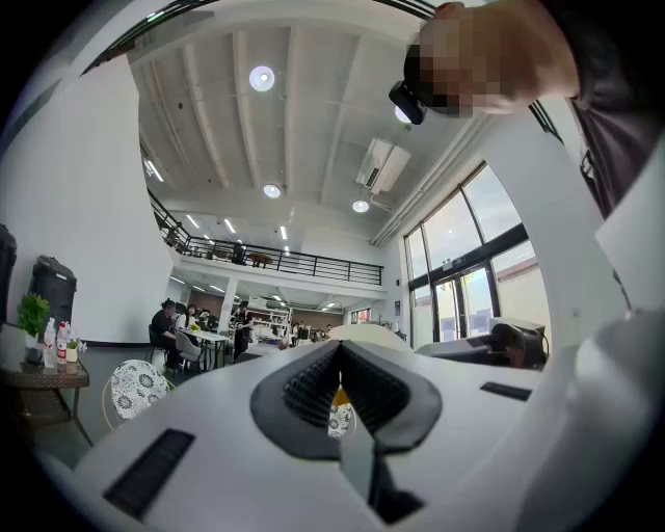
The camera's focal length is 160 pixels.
The point at x=330, y=294 further away than the point at x=416, y=327? (Y/N)
Y
Work out how far the point at x=434, y=270 is from the camera's viewpoint.
I'd say 3.57 m.
How far away does the point at x=342, y=181 sit from the point where this was shot?
It's about 4.76 m away.
Report the depth value at the point at x=337, y=289.
I'd say 5.05 m.
I'm wondering how far the point at x=342, y=181 is from the point at x=310, y=127.
I'd say 1.92 m.
From the camera's point of view, which is nearer: the point at x=205, y=202 or the point at x=310, y=127?
Looks like the point at x=310, y=127.
